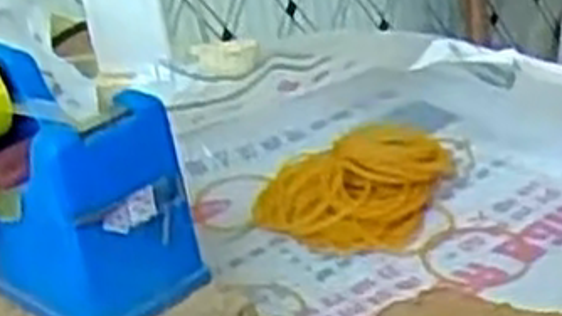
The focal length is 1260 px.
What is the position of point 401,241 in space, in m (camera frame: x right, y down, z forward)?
(0.065, 0.045, 0.682)

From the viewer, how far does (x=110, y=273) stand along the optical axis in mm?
541

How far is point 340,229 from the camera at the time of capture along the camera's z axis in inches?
27.13

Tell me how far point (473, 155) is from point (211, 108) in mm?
163

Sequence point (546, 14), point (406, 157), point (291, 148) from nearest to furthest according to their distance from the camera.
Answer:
point (406, 157)
point (291, 148)
point (546, 14)

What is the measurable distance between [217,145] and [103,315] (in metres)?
0.25

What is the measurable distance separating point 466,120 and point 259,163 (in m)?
0.13

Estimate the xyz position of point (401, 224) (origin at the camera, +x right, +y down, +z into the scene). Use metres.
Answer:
(0.066, 0.037, 0.693)

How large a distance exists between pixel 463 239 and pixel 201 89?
176 mm

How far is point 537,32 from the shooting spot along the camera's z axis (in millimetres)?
2187

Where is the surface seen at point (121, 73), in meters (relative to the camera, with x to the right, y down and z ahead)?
(-0.109, -0.058, 0.876)

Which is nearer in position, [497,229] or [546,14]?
[497,229]

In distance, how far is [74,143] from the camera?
522 millimetres

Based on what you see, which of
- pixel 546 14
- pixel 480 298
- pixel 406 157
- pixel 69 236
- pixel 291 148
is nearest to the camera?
pixel 69 236

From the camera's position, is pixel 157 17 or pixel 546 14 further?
pixel 546 14

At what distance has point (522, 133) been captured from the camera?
731 millimetres

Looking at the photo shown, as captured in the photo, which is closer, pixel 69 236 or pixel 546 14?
pixel 69 236

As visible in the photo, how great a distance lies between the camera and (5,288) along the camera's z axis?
1.947ft

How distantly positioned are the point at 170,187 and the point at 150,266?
3.6 cm

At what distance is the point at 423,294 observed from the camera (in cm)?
64.2

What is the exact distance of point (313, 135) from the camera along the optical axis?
2.733 feet

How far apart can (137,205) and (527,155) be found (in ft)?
0.88

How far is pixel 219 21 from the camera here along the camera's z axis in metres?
1.76
